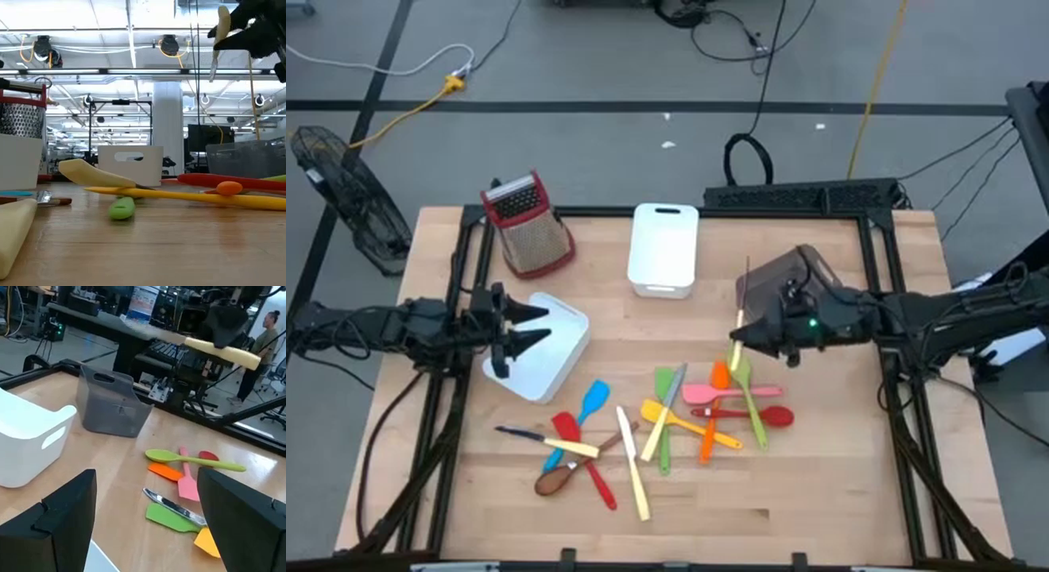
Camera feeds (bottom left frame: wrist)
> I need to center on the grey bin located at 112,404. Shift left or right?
That's left.
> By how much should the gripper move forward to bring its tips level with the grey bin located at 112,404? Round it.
Estimated 37 cm.
